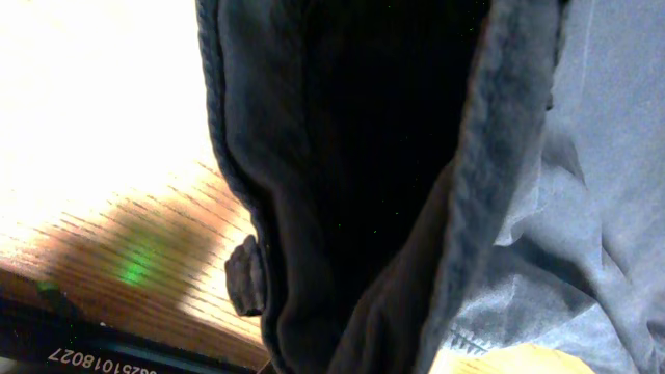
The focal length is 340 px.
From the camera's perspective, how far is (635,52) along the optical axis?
163 mm

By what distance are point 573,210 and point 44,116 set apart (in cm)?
27.0

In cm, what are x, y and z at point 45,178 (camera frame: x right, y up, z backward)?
(-11.0, 0.4, -12.7)

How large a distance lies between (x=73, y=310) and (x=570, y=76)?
0.856 feet

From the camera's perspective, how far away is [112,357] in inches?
6.07

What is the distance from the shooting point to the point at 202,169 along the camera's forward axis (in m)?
0.141

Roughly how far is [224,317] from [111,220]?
0.255ft

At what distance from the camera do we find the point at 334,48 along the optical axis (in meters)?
0.124

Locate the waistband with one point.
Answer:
(363, 187)

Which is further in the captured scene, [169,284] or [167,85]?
[169,284]

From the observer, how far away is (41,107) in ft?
0.381

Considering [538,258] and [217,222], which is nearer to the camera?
[217,222]

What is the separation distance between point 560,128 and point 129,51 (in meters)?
0.202

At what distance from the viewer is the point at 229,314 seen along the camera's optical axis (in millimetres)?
181

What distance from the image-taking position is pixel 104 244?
0.145 metres

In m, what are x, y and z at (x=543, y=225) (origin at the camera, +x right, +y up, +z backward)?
(0.130, -0.024, -0.208)

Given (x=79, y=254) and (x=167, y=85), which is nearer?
(x=167, y=85)

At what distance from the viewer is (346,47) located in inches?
4.93
